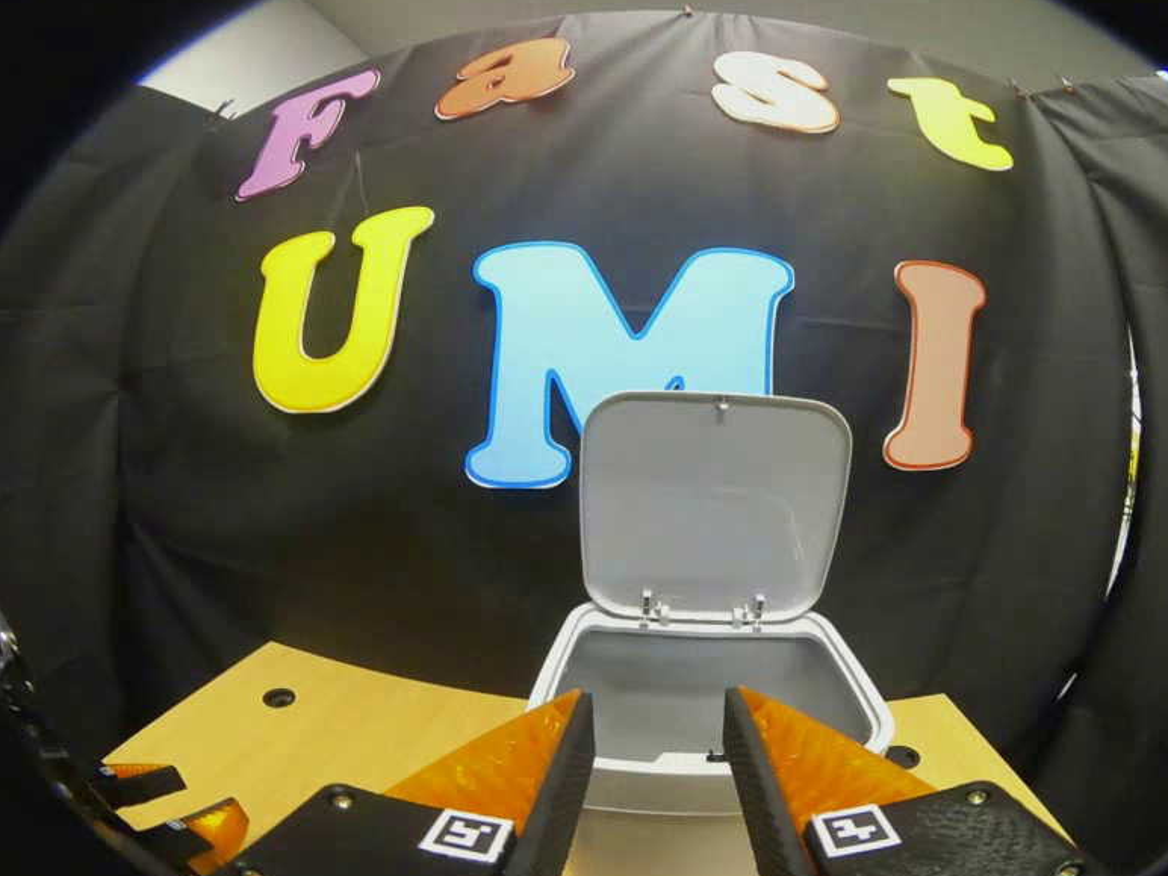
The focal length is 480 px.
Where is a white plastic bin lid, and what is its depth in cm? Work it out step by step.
Position in the image: (714, 469)
Endpoints: (579, 499), (840, 514)
Size in the image = sqrt((840 - 579)**2 + (514 - 499)**2) = 261 px
Real size ~ 18.9 cm
Depth = focal length * real size / size in the image = 480 * 18.9 / 261 = 34.8 cm
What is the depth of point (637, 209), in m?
0.468
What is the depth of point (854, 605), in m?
0.584
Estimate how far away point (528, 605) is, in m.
0.554
